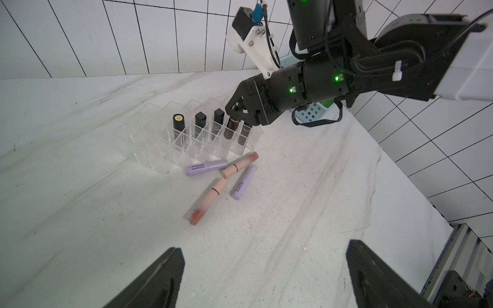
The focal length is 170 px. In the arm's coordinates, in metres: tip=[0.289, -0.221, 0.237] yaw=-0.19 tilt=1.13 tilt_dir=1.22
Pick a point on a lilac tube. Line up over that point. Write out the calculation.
Lilac tube: pixel (244, 184)
Where the gripper would land: (209, 276)
Error right in the image ≈ 0.044 m
Error up in the image ≈ 0.145 m
Image right, in the arm's axes = (cos(yaw), sin(yaw)) = (cos(-0.19), sin(-0.19)) = (0.982, -0.189)
Image up, in the arm's axes = (-sin(yaw), cos(yaw)) = (0.189, 0.982)
Move = error right · image right + error up · image up = 0.044 · (0.982, -0.189) + 0.145 · (0.189, 0.982) = (0.071, 0.134) m
Target = tip + move = (0.289, -0.221) + (0.071, 0.134) = (0.360, -0.087) m
Distance to move = √(0.071² + 0.134²) = 0.152 m
Lined up to begin with (within 0.02 m)? 0.152 ≥ 0.02, so no
